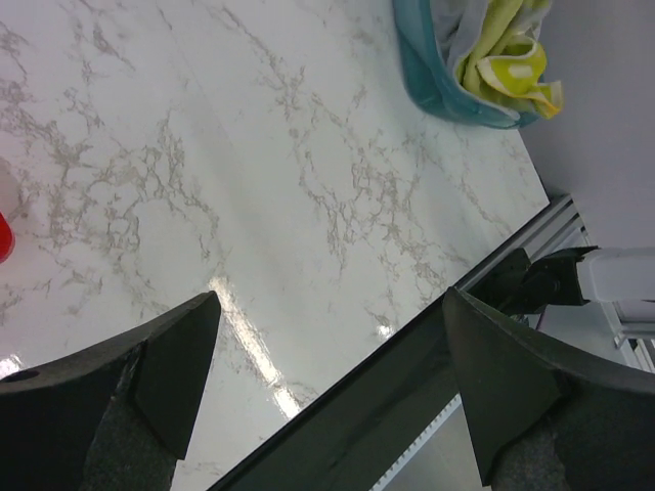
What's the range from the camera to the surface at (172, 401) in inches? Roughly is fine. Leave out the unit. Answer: 4
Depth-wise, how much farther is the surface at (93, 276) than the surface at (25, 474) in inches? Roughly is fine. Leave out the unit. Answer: 12
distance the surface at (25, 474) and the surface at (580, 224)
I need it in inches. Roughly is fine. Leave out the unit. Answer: 35
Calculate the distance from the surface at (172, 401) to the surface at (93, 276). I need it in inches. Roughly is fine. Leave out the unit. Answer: 12
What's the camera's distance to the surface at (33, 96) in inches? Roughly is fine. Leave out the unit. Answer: 14
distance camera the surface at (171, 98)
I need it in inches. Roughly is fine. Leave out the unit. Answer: 16
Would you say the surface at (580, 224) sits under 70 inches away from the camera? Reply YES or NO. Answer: YES
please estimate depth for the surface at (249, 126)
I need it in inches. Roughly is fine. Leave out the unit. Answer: 18
